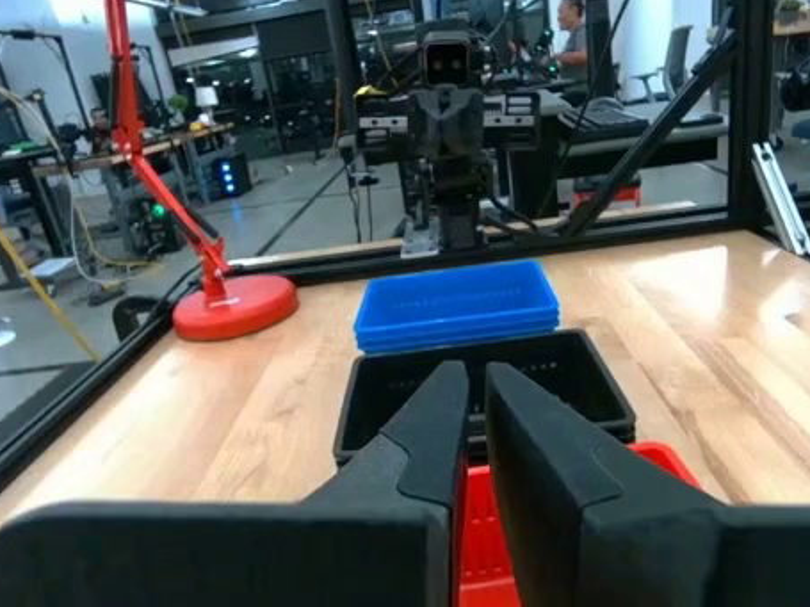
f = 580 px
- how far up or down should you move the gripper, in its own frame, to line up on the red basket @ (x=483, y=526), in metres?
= down by 0.132
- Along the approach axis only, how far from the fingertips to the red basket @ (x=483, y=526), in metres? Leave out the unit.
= 0.112
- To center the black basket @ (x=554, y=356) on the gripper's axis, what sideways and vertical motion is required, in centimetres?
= right by 7.9 / down by 11.7
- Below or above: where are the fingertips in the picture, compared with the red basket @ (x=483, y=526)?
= above
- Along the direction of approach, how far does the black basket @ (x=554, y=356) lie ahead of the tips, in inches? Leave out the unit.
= 9.9
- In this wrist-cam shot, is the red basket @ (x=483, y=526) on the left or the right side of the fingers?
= right
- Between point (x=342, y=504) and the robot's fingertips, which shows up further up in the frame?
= the robot's fingertips
